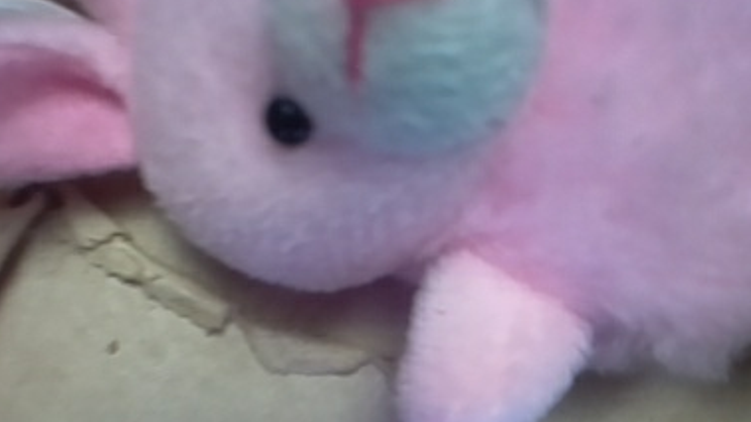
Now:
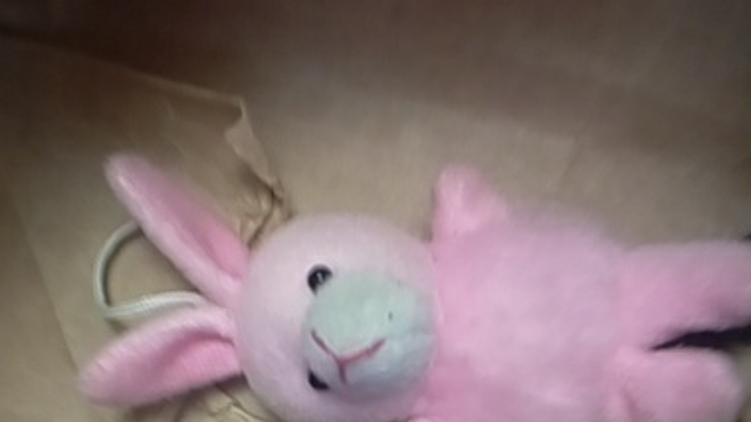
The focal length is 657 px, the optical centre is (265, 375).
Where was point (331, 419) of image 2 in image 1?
[299, 220]
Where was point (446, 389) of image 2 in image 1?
[542, 172]
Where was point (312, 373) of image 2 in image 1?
[277, 95]
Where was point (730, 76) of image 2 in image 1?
out of view
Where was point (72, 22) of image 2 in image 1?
out of view
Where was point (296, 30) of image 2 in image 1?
out of view
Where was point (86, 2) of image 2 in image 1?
out of view
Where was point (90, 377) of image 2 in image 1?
out of view
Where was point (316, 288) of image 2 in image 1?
out of view
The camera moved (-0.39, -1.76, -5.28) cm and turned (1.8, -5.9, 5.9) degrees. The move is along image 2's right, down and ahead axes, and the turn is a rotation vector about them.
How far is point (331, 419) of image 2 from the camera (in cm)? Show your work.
Match in image 1: (299, 220)
Lens distortion: small
Corrected for the turn = (299, 220) rotated by (-1.8, 5.9, -5.9) degrees = (352, 234)
Disparity in y = 234 - 419 = -185 px
Pixels from centre = 234 - 375 = -141 px
Depth = (focal length × move down - pixels from centre × move ahead) / disparity = (657 × (-1.76) - (-141) × (-5.28)) / (-185) = (-1156.32 - 744.48) / (-185) = -1900.8 / (-185) = 10.3 cm
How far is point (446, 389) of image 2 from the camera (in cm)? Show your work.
Match in image 1: (542, 172)
Lens distortion: small
Corrected for the turn = (542, 172) rotated by (-1.8, 5.9, -5.9) degrees = (599, 153)
Disparity in y = 153 - 389 = -236 px
Pixels from centre = 153 - 375 = -222 px
Depth = (focal length × move down - pixels from centre × move ahead) / disparity = (657 × (-1.76) - (-222) × (-5.28)) / (-236) = (-1156.32 - 1172.16) / (-236) = -2328.48 / (-236) = 9.9 cm
